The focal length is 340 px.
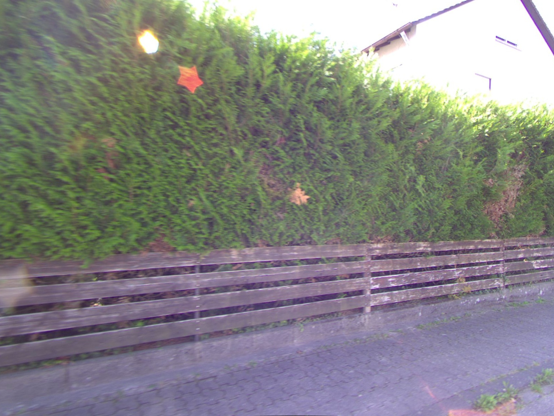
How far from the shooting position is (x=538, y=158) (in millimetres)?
5384

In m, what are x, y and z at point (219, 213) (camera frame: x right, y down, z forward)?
(-0.53, 0.05, 3.20)

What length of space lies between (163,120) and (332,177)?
1801 mm

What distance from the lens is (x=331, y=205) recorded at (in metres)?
3.90

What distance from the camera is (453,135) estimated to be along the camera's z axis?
4502mm

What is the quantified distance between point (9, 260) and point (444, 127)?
4.68 metres

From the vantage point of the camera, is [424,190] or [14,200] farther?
[424,190]

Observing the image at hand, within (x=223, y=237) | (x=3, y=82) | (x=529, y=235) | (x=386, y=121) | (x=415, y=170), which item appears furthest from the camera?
(x=529, y=235)

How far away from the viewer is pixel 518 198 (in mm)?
5373

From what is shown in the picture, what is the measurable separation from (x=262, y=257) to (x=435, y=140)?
279 cm

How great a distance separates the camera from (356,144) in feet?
12.6

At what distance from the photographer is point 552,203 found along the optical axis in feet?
18.6

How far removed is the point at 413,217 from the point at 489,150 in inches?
65.8

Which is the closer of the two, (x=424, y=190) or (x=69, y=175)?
(x=69, y=175)

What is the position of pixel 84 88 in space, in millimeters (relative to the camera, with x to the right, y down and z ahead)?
(-1365, -815, 2518)

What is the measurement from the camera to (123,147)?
2.70m

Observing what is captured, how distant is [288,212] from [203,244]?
3.14ft

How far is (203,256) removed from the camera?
323cm

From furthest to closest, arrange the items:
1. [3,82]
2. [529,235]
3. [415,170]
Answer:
[529,235]
[415,170]
[3,82]

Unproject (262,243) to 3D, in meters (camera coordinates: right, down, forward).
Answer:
(-0.14, 0.36, 3.59)

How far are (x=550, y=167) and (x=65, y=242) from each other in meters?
7.03

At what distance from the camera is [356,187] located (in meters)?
3.98

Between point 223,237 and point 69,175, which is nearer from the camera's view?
point 69,175
